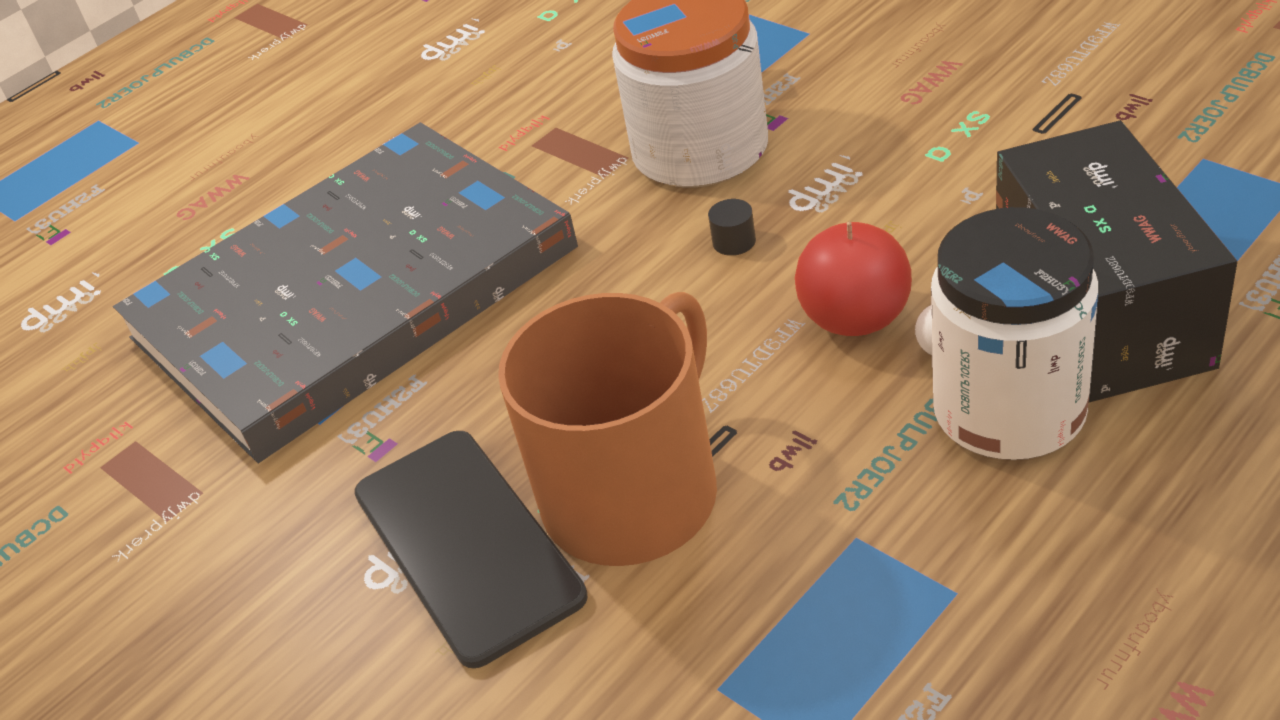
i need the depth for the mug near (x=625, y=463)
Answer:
65.0 centimetres.
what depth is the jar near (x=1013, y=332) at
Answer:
64.7 centimetres.
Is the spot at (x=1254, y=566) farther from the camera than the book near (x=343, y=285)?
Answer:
No.
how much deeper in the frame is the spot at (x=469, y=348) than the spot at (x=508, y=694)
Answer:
17.4 centimetres.
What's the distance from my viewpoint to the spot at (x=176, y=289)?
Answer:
87.0 centimetres.
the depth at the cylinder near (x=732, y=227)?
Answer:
83.9 centimetres.
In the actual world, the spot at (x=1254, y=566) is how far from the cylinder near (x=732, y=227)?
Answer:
34.0 centimetres.
